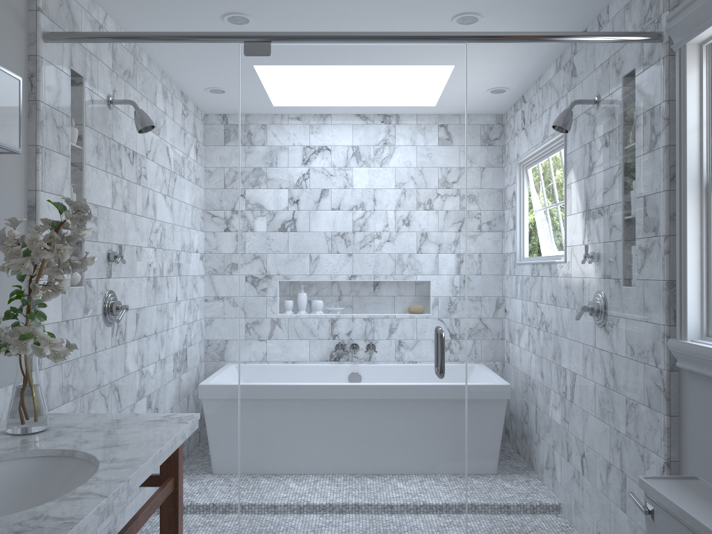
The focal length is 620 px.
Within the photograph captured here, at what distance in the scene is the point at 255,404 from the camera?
17.4 feet

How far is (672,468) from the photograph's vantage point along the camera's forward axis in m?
2.21

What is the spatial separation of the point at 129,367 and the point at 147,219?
1511 mm

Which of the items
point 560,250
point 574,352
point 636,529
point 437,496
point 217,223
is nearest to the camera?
point 636,529

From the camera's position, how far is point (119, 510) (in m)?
4.66

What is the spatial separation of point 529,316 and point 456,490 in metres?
1.87

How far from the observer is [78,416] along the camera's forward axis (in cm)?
210

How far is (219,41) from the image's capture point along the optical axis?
2248 millimetres

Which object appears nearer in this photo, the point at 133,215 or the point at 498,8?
the point at 498,8

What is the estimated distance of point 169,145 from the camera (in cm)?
653

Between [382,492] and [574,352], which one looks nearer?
[382,492]

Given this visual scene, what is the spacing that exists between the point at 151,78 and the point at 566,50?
4448mm

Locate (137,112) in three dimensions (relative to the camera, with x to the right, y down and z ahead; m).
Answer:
(-2.10, -1.48, 5.93)

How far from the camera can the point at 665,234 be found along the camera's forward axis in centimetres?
222

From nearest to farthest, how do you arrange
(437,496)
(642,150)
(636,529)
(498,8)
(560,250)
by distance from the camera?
(498,8)
(636,529)
(437,496)
(642,150)
(560,250)

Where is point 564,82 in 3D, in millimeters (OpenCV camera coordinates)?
(2191, -1942, 6487)

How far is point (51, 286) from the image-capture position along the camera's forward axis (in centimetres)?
187

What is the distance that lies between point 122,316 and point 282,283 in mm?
1940

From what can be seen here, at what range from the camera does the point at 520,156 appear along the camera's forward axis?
6.85 meters

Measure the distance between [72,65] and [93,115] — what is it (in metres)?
0.54

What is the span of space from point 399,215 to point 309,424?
2.63 m

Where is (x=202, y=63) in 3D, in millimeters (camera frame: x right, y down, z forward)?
(-1660, -2202, 6676)

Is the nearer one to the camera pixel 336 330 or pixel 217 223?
pixel 336 330
